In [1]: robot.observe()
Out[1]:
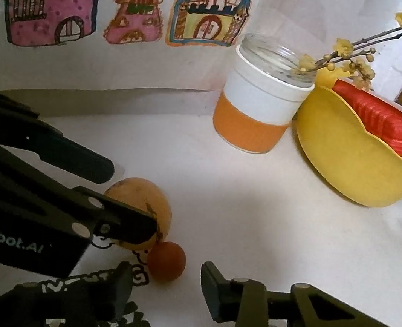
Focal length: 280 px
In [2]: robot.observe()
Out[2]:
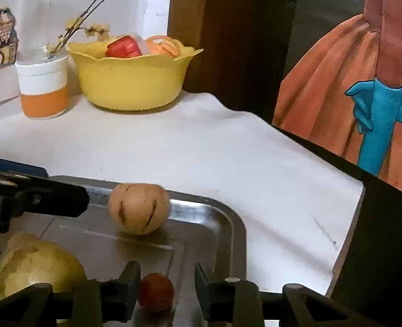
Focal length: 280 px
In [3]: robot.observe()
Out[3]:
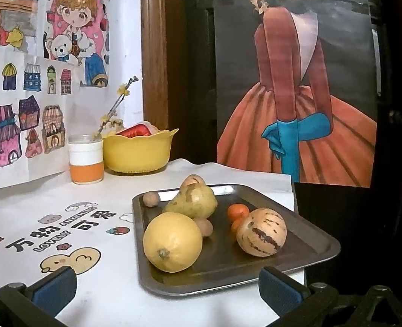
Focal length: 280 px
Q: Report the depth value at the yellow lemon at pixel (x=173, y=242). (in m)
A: roughly 0.232 metres
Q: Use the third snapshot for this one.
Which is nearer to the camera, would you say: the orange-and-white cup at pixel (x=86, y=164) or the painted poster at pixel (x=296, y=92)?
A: the orange-and-white cup
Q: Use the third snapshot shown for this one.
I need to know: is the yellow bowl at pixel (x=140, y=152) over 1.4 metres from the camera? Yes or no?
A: no
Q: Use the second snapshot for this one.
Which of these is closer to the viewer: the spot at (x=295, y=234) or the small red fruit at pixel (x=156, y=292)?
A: the small red fruit at pixel (x=156, y=292)
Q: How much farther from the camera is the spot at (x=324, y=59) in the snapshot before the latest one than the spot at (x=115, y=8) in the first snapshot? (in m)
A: 0.387 metres
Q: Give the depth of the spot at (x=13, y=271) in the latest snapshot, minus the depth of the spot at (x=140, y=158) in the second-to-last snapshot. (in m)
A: -0.095 metres
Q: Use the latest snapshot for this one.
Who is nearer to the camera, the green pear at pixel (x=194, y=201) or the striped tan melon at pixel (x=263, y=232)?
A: the striped tan melon
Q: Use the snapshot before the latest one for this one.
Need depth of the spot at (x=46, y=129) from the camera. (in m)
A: roughly 0.357 metres
